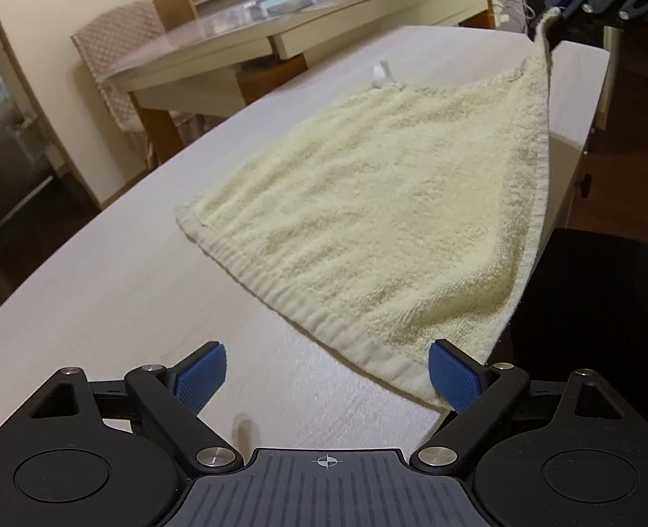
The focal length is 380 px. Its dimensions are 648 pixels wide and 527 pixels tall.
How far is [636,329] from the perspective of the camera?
0.272 meters

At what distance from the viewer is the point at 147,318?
230mm

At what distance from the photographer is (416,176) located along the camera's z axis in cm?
25.9

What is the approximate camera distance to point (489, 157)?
0.251m

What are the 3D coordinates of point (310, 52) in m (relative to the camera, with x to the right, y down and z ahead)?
(-0.022, -0.325, 0.518)

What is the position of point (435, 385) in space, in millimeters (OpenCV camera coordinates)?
(44, 48, 140)

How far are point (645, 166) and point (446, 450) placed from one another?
1.718m

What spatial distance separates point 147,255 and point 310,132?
7.35 inches

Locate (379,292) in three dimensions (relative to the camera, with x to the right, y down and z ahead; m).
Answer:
(0.029, 0.015, 0.198)

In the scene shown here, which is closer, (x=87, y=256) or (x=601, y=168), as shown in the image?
(x=87, y=256)

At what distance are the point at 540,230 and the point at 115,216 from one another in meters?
0.375

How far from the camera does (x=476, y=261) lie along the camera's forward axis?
0.192 metres

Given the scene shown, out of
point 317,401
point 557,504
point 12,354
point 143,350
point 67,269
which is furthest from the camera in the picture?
point 67,269

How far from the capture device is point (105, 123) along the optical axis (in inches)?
60.33

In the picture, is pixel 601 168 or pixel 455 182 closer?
pixel 455 182

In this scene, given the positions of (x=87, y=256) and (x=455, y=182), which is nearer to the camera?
(x=455, y=182)

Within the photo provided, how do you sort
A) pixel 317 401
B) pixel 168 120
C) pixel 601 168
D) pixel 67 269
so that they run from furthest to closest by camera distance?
pixel 601 168 > pixel 168 120 > pixel 67 269 > pixel 317 401

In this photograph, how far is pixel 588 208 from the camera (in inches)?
41.55

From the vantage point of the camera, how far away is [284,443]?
0.503 feet

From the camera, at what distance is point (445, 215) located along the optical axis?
0.225 m

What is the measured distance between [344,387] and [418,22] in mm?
802

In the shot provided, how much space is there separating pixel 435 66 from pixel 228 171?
283 mm

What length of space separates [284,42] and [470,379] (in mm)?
505
